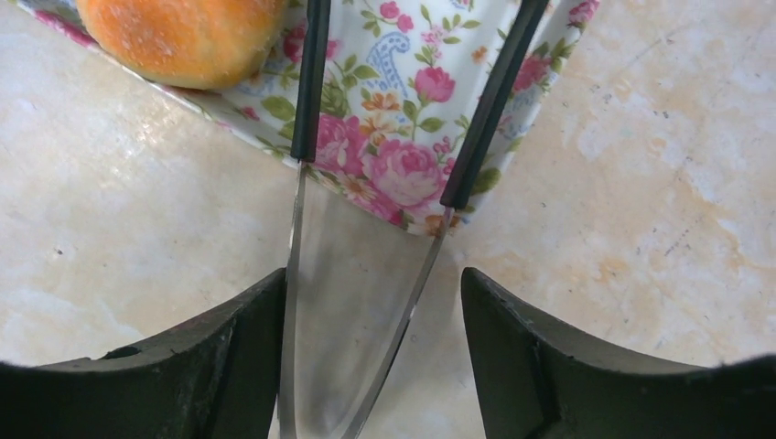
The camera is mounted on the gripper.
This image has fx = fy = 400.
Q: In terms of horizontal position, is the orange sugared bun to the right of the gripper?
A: No
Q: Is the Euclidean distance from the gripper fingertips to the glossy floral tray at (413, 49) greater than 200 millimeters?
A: No
